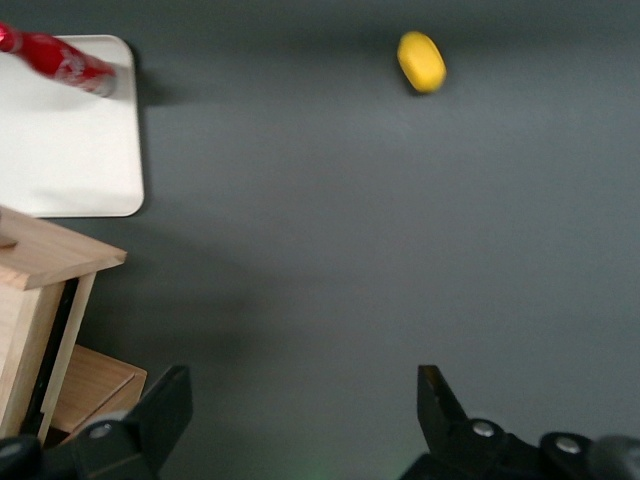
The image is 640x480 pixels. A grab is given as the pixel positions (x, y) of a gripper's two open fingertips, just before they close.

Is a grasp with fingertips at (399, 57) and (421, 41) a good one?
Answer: No

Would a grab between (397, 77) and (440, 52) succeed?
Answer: Yes

